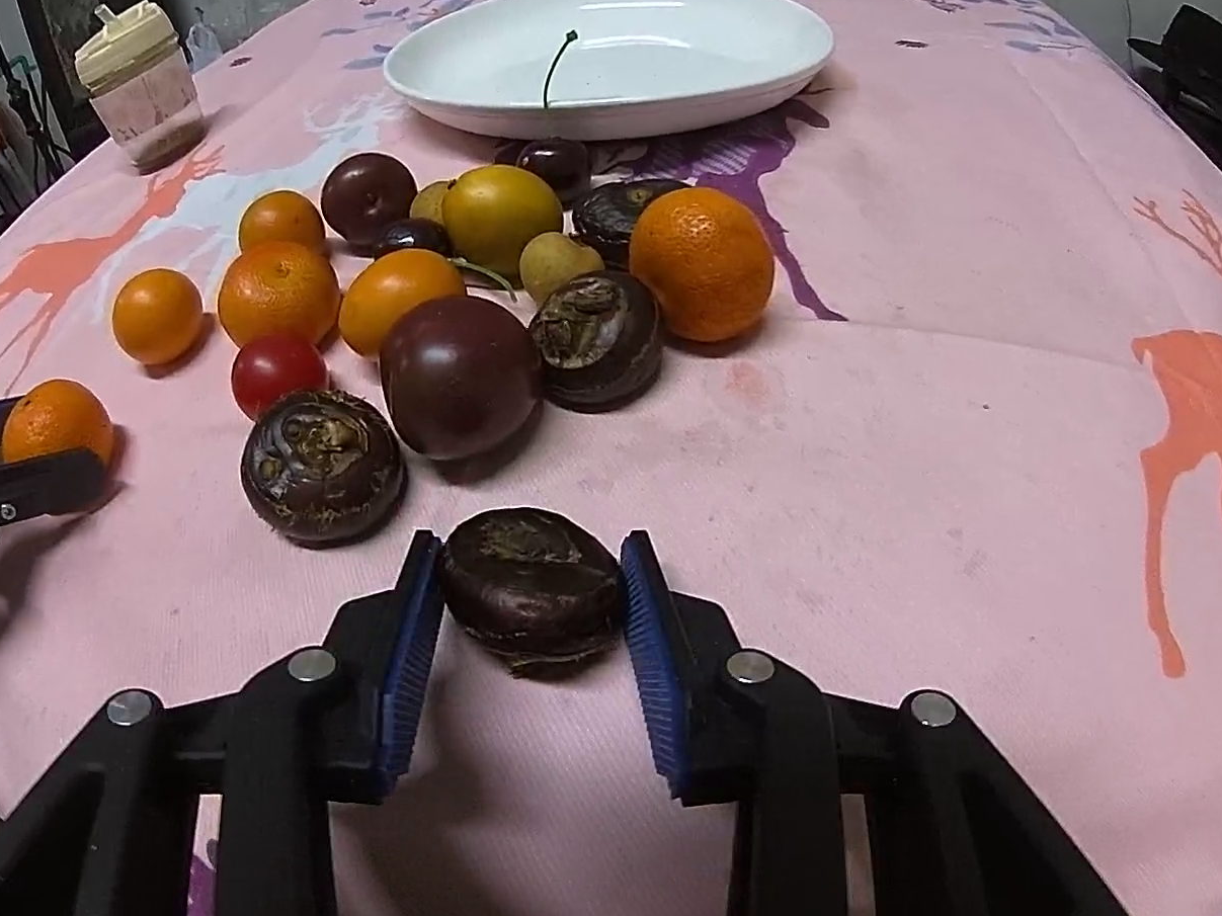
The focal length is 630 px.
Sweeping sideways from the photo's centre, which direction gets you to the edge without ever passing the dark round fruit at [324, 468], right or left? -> right
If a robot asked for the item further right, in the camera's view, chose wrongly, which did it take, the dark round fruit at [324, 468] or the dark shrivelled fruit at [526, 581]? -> the dark round fruit
